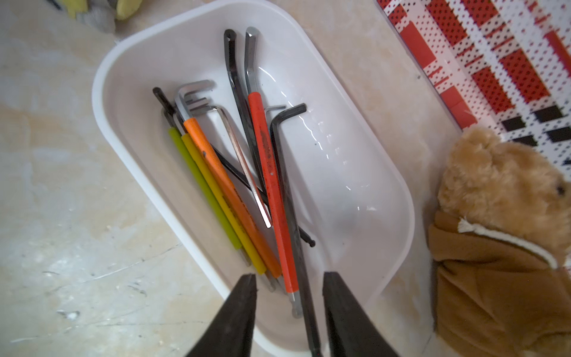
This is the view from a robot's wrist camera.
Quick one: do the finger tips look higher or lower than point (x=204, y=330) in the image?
higher
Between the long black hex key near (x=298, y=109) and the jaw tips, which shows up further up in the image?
the long black hex key near (x=298, y=109)
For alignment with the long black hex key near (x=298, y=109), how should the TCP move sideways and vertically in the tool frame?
11 millimetres to the right, 50 millimetres up
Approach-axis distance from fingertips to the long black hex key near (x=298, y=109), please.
about 170 millimetres
